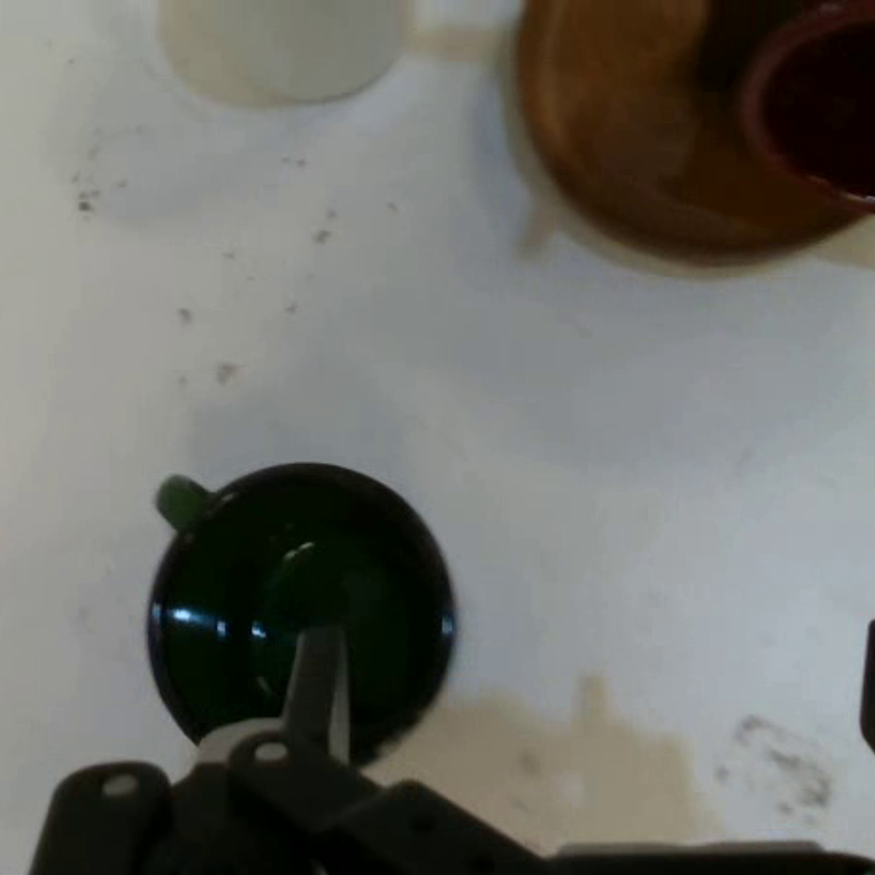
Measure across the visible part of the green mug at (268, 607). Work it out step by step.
True size ≈ 9.0 cm
Opposite edges: (150, 596), (457, 625)
Size in the image = √((457 - 150)² + (625 - 596)²) = 308 px
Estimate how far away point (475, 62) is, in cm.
43.7
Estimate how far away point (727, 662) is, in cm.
38.3
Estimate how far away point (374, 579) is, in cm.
40.1
